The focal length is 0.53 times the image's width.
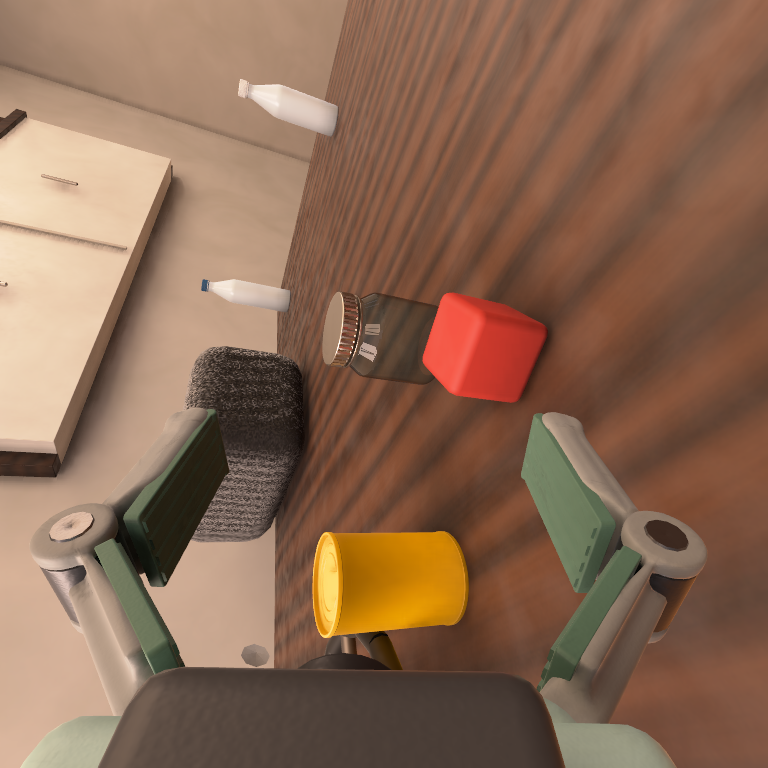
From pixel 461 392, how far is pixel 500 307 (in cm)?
5.8

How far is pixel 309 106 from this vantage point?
869mm

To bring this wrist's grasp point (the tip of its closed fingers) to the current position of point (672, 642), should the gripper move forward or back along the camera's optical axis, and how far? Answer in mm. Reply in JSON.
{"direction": "forward", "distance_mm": 23}

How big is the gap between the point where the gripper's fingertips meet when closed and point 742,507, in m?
0.127

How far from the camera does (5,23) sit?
96.28 inches

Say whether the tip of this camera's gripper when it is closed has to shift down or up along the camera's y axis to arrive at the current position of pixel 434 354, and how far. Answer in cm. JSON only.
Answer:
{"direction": "up", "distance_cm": 3.6}

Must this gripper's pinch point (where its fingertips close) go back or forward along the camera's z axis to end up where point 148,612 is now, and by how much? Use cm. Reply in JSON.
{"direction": "back", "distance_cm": 6.3}

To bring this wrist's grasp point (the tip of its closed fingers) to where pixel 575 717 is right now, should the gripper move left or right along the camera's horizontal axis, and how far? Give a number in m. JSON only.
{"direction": "right", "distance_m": 0.033}

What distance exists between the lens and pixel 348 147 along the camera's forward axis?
0.769 meters

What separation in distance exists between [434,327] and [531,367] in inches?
2.43

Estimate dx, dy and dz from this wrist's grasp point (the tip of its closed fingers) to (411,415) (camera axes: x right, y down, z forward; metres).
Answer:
(0.028, 0.011, 0.254)

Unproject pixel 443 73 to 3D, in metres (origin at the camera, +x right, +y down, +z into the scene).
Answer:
(0.059, -0.307, 0.417)

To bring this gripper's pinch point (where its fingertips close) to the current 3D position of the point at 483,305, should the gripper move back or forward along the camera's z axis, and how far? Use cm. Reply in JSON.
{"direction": "forward", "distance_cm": 10.3}

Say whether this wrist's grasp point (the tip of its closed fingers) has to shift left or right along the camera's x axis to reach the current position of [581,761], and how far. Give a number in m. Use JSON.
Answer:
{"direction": "right", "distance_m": 0.023}

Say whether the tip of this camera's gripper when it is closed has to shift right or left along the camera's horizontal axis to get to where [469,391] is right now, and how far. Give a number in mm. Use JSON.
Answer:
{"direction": "right", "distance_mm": 51}

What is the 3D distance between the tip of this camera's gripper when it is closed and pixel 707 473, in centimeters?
12.3

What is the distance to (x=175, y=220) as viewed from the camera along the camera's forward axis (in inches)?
85.19

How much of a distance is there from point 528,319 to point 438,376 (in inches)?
2.34

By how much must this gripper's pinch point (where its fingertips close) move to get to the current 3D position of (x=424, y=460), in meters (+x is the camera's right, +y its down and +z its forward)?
(0.037, 0.046, 0.220)

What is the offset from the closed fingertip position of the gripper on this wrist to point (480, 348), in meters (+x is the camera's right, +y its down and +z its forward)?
(0.054, -0.037, 0.089)
